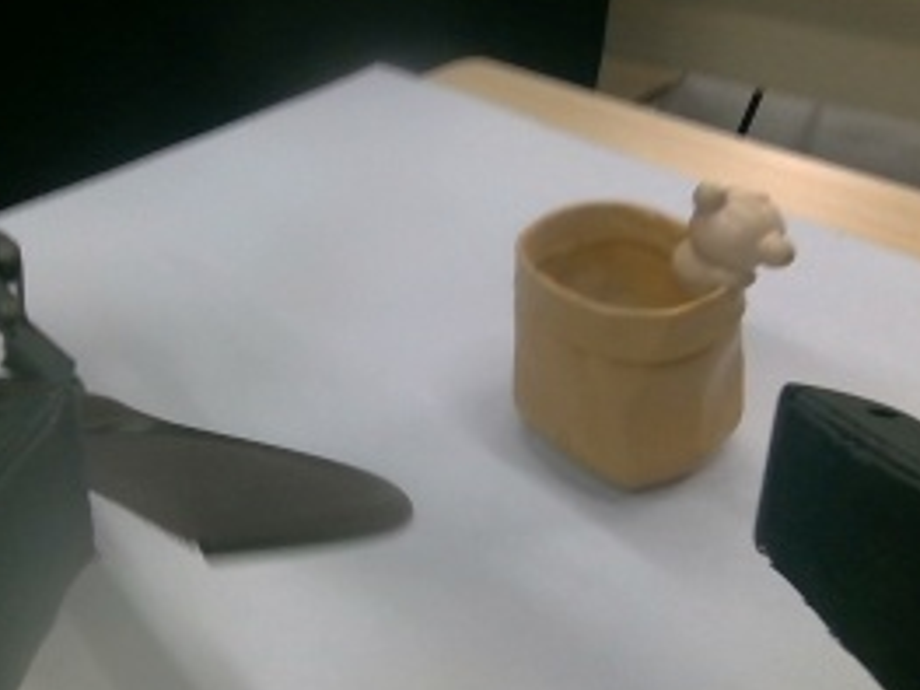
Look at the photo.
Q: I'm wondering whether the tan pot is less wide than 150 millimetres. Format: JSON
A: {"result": true}
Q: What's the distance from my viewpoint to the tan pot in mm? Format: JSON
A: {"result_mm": 248}
